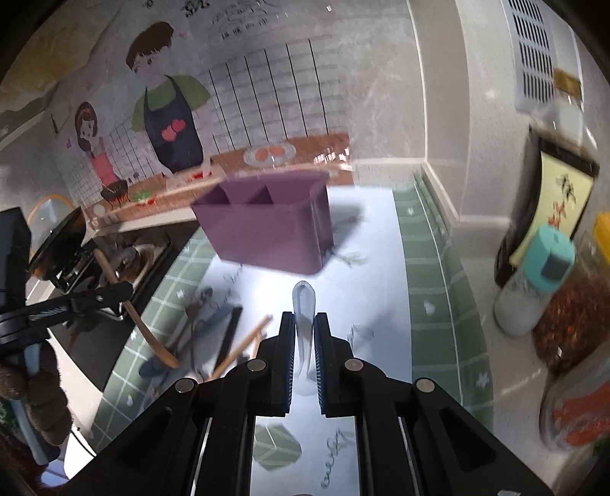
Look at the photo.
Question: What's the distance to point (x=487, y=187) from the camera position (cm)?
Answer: Estimated at 20.8 cm.

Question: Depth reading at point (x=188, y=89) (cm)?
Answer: About 35.6 cm from the camera.

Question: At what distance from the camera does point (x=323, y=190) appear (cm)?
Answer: I'd say 27.2 cm.

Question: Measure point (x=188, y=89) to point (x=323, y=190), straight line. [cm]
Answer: That's roughly 39.7 cm.

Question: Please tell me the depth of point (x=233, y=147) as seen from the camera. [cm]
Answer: 44.9 cm from the camera.

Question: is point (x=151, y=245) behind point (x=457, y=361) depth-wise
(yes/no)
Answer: Yes

